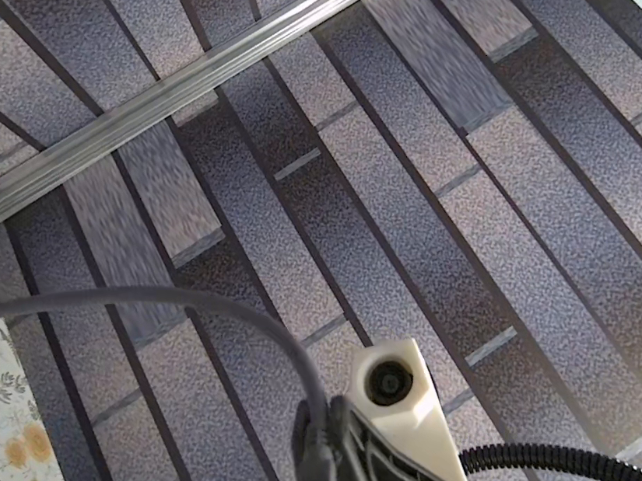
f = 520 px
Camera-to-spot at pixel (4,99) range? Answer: ~0.629 m
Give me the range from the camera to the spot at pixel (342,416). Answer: ~0.130 m
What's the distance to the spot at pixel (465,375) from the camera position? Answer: ~0.641 m
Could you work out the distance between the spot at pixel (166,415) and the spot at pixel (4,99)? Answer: ~0.415 m
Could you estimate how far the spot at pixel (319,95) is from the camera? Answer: ~0.753 m
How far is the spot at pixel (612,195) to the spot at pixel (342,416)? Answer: ~0.666 m
